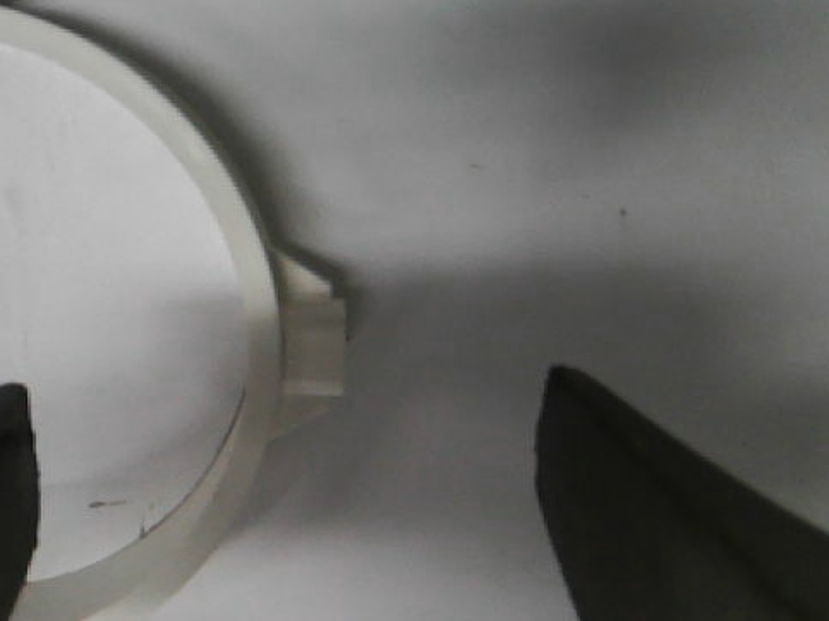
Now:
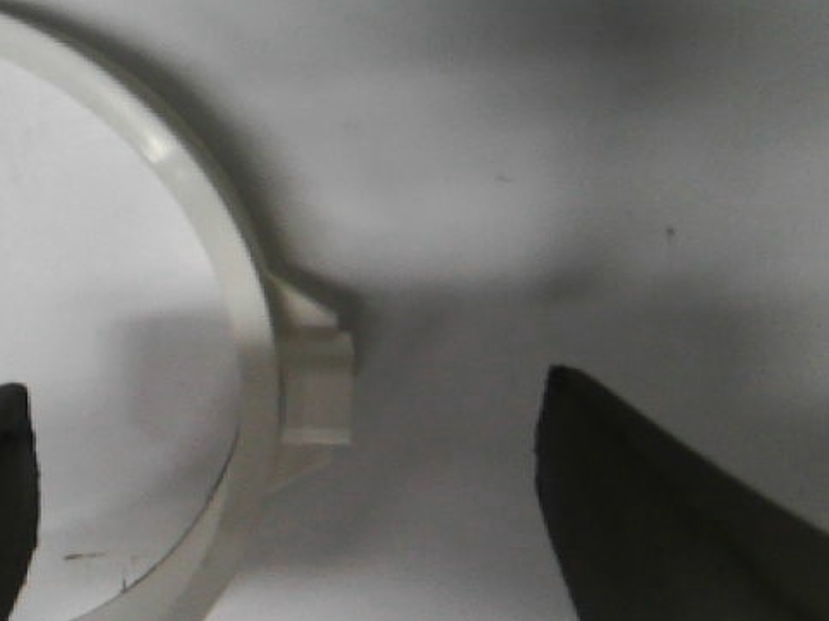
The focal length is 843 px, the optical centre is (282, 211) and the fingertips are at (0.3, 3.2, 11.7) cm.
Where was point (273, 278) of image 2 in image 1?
[276, 253]
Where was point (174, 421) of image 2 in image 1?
[188, 383]
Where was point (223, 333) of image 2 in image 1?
[234, 307]
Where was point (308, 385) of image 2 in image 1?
[305, 342]
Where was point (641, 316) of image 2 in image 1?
[614, 294]
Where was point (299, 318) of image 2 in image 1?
[297, 285]
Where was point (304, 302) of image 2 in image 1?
[302, 271]
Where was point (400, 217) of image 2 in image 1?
[389, 199]
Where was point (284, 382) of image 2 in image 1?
[285, 343]
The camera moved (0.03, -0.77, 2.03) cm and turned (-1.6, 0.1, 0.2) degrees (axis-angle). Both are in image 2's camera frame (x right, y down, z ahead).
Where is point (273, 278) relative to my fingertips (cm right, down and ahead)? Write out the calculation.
Match in image 1: (276, 253)
Lens distortion: small
Corrected for the turn = (276, 253) rotated by (1.6, -0.1, -0.2) degrees = (275, 229)
Disparity in y = 229 - 278 = -49 px
Pixels from centre = 229 - 211 = 18 px
Depth = (focal length * move down - pixels from centre * move ahead) / disparity = (843 * (-0.77) - 18 * 2.03) / (-49) = (-649.11 - 36.54) / (-49) = -685.65 / (-49) = 14.0 cm
Right of the camera = (x - centre x) * depth / focal length = (273 - 282) * 14.0 / 843 = -0.1 cm
Down from the camera = (y - centre y) * depth / focal length = (278 - 211) * 14.0 / 843 = 1.1 cm
Offset = (right, down, depth) - fingertips = (-0.1, 1.1, 14.0) - (0.3, 3.2, 11.7) = (-0.4, -2.1, 2.3) cm
If I closed now, would that point be between the fingertips? no
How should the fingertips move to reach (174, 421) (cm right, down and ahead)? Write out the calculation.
Match in image 1: (188, 383)
Lens distortion: small
Corrected for the turn = (188, 383) rotated by (1.6, -0.1, -0.2) degrees = (188, 359)
Disparity in y = 359 - 421 = -62 px
Pixels from centre = 359 - 211 = 148 px
Depth = (focal length * move down - pixels from centre * move ahead) / disparity = (843 * (-0.77) - 148 * 2.03) / (-62) = (-649.11 - 300.44) / (-62) = -949.55 / (-62) = 15.3 cm
Right of the camera = (x - centre x) * depth / focal length = (174 - 282) * 15.3 / 843 = -2.0 cm
Down from the camera = (y - centre y) * depth / focal length = (421 - 211) * 15.3 / 843 = 3.8 cm
Offset = (right, down, depth) - fingertips = (-2.0, 3.8, 15.3) - (0.3, 3.2, 11.7) = (-2.3, 0.6, 3.6) cm
If I closed now, would that point be between the fingertips? no
